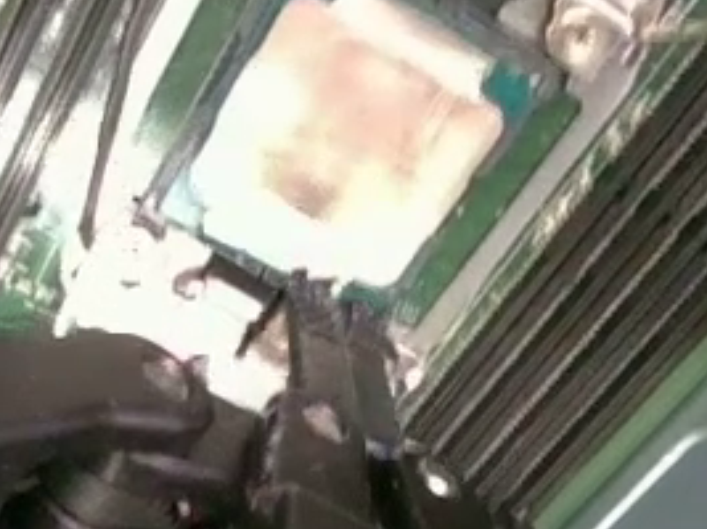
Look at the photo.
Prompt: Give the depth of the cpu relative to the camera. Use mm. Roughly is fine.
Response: Maybe 177 mm.

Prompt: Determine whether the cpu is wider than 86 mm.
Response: no

